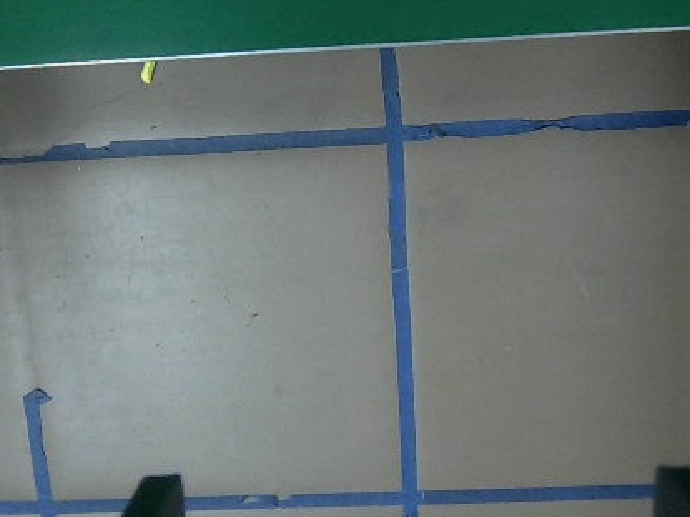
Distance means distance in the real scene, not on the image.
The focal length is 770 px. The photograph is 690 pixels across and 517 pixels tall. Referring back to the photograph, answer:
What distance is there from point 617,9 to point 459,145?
0.412 feet

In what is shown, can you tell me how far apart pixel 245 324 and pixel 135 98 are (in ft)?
0.515

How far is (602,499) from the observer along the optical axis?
0.513 m

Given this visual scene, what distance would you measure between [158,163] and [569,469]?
0.329 meters

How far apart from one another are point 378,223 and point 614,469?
0.735 feet

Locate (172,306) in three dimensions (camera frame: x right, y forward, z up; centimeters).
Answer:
(-11.1, 49.8, -3.1)

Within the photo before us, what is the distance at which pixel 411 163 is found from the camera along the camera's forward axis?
18.35 inches

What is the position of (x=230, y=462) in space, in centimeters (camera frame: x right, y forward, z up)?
(-7.6, 52.2, -13.5)

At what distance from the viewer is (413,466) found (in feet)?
1.690

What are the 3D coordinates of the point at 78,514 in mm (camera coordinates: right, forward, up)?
(-181, 538, -174)

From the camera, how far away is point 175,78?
0.462m

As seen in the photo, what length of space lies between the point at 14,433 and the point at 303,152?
273mm

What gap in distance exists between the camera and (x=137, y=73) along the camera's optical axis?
463 mm

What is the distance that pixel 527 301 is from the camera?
0.483 m

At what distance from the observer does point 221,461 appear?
20.57 inches

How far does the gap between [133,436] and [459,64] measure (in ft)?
1.053

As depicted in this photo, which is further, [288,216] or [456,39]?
[288,216]

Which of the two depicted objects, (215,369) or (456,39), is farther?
(215,369)

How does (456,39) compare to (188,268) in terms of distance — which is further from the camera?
(188,268)

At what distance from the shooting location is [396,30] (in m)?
0.379

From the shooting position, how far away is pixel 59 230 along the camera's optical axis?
19.29 inches
